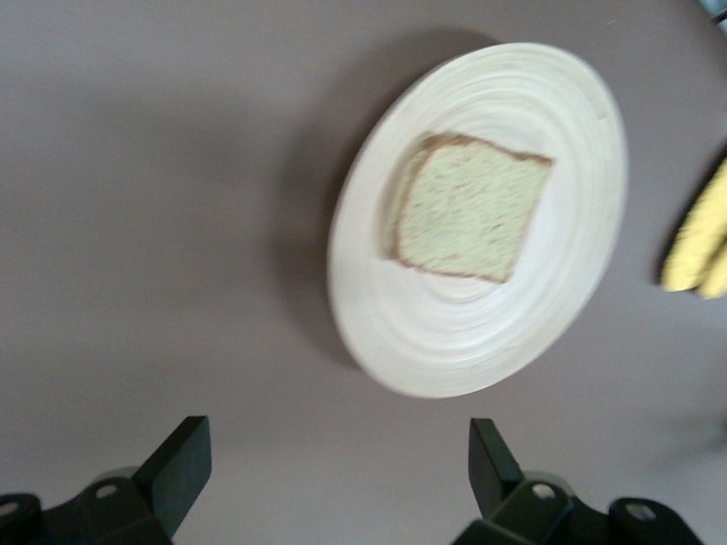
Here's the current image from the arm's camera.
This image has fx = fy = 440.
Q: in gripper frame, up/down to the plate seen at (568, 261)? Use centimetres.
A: up: 5.3
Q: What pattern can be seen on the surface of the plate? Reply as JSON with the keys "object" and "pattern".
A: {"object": "plate", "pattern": "concentric rings"}
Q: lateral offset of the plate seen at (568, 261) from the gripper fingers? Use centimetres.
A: right: 21.7
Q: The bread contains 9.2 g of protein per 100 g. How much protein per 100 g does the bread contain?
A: 9.2 g
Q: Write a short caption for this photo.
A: Sliced bread on a white plate
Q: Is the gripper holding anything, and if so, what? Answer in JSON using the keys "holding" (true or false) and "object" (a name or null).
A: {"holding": false, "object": null}
